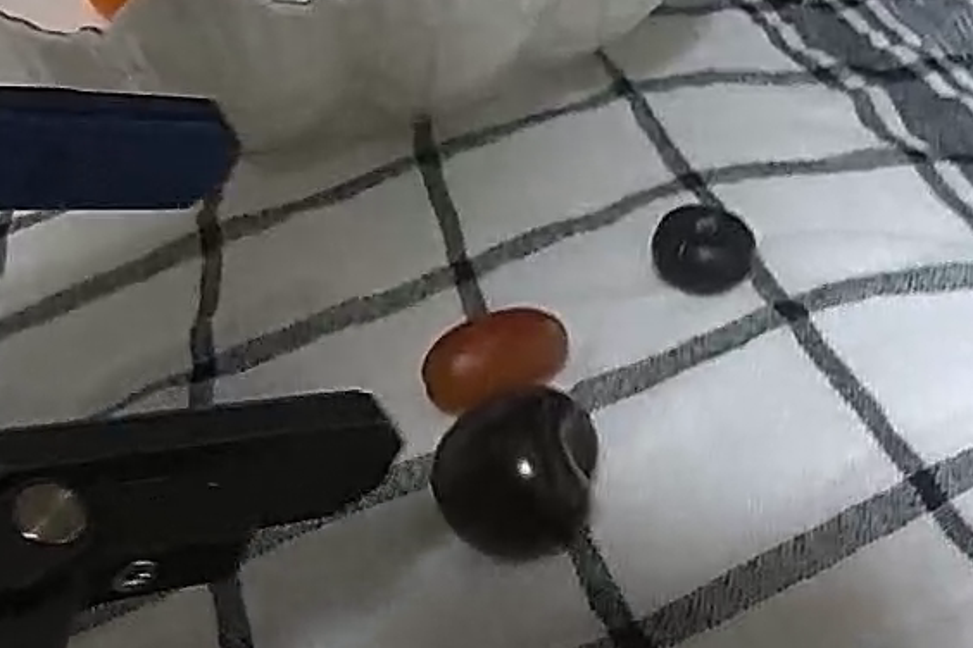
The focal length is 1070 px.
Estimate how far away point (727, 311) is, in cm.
22.2
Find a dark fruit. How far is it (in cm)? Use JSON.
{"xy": [511, 474], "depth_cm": 16.8}
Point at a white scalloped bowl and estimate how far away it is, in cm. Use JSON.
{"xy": [357, 9], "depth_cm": 21.3}
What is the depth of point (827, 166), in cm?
26.2
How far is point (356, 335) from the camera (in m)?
0.222
